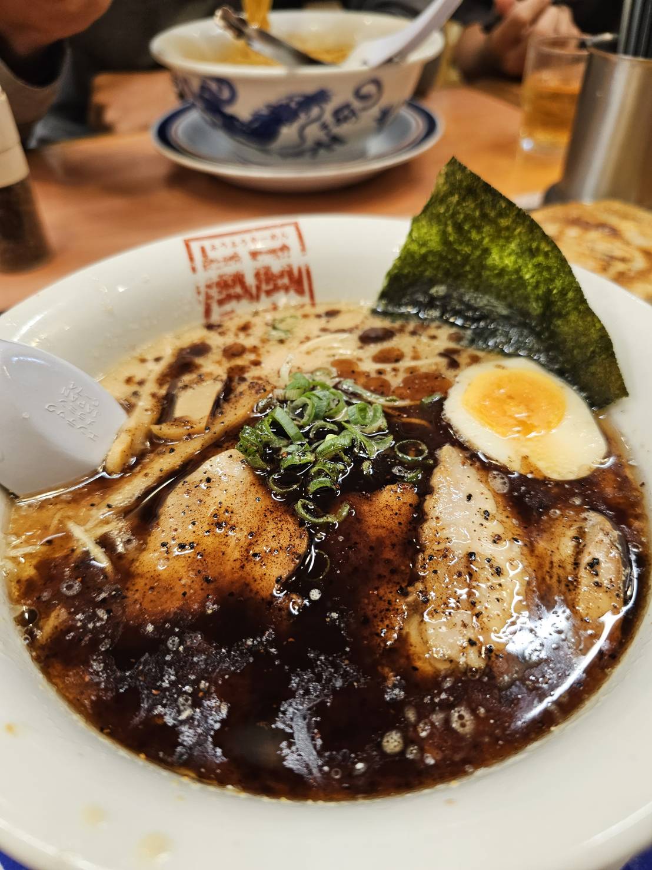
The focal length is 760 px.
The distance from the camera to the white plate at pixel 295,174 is 19.1 inches.
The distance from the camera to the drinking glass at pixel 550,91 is 22.0 inches.
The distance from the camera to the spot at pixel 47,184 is 21.0 inches.
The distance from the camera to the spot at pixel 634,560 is 12.3 inches.
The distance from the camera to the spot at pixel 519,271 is 15.0 inches.
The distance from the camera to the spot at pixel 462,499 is 13.1 inches.
